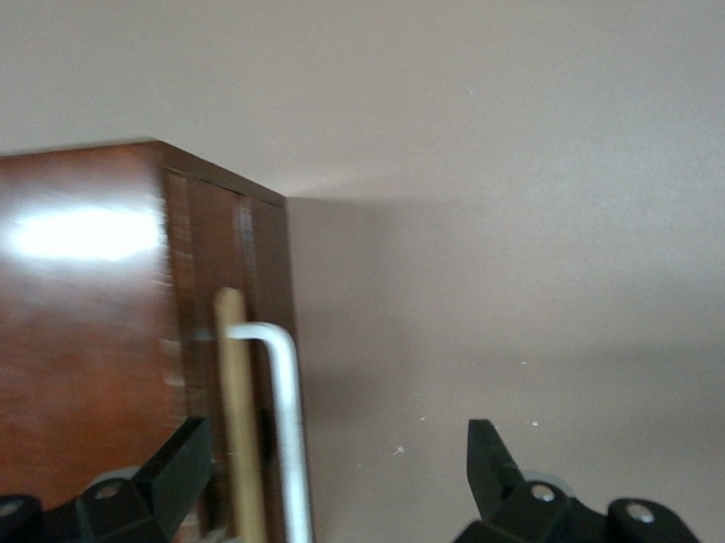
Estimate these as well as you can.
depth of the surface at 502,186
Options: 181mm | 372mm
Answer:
372mm
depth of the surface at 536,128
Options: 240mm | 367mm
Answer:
367mm
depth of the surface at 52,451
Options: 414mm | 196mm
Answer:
196mm
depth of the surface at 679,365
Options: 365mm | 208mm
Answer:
365mm
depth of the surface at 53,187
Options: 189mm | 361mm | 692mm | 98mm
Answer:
189mm
